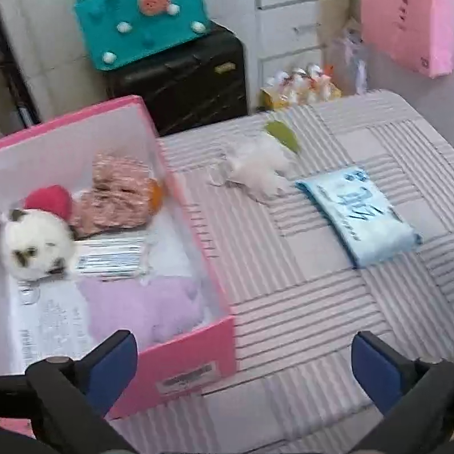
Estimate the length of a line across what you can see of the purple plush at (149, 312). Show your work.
True span ≈ 10.2 cm
Edge pixels: (88, 314), (203, 311)
Span in pixels = √((203 − 88)² + (314 − 311)²) = 115 px
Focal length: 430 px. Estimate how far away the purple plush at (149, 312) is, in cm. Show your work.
Depth = focal length × true span / span in pixels = 430 × 10.2 / 115 = 38.1 cm
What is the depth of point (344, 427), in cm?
32.9
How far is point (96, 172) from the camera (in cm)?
42.7
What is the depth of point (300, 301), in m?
0.40
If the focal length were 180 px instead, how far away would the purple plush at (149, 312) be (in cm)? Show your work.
Depth = focal length × true span / span in pixels = 180 × 10.2 / 115 = 16.0 cm
